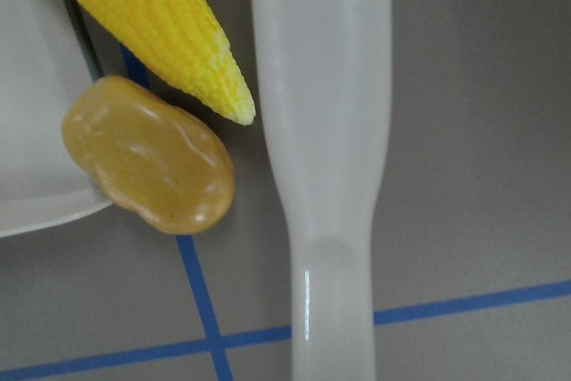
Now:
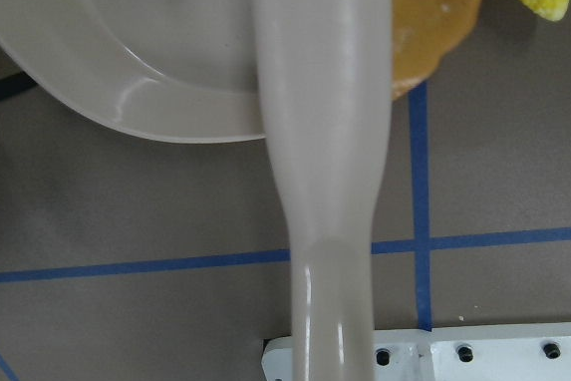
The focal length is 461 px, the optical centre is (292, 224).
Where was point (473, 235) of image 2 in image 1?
[262, 330]
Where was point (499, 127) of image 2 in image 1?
[253, 221]
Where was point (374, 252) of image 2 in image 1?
[171, 355]
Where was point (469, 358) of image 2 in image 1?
out of view
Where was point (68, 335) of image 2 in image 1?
out of view
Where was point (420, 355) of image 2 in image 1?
out of view
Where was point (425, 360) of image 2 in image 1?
out of view
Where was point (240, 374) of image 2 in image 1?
out of view
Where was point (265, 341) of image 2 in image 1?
out of view
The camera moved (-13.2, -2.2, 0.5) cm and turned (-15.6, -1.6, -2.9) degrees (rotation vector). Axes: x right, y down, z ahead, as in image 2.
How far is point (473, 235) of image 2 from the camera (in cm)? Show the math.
Match in image 1: (262, 330)
Lens distortion: small
Without the rotation = (262, 330) rotated by (15.6, 1.6, 2.9) degrees = (274, 201)
Parallax in x = 274 − 473 = -199 px
Pixels from centre = 274 − 292 = -18 px
Depth = (focal length × move right − pixels from centre × move ahead) / parallax = (461 × (-13.2) − (-18) × 0.5) / (-199) = (-6085.2 − (-9)) / (-199) = -6076.2 / (-199) = 30.5 cm
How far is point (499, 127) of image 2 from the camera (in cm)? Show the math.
Match in image 1: (253, 221)
Lens distortion: small
Without the rotation = (253, 221) rotated by (15.6, 1.6, 2.9) degrees = (268, 90)
Parallax in x = 268 − 499 = -231 px
Pixels from centre = 268 − 292 = -24 px
Depth = (focal length × move right − pixels from centre × move ahead) / parallax = (461 × (-13.2) − (-24) × 0.5) / (-231) = (-6085.2 − (-12)) / (-231) = -6073.2 / (-231) = 26.3 cm
